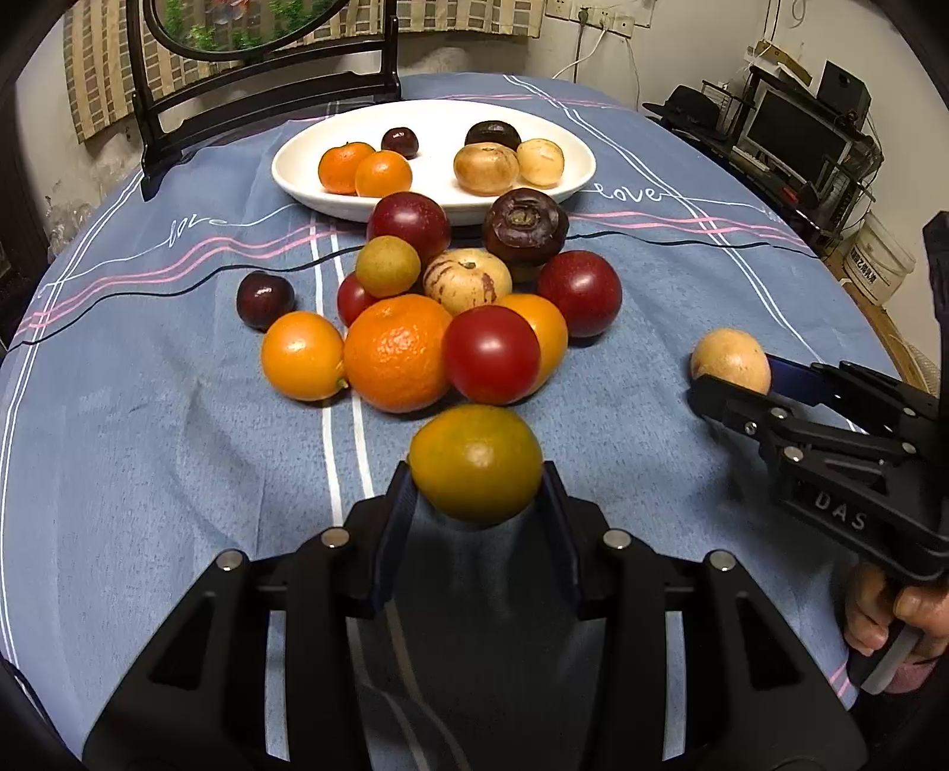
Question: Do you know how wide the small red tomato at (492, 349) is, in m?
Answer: About 0.030 m.

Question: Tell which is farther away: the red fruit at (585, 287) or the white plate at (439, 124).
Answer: The white plate, by depth.

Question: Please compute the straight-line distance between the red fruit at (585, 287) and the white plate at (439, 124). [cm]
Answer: My estimate is 28.2 cm.

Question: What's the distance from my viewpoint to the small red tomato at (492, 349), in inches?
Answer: Depth: 4.2 in.

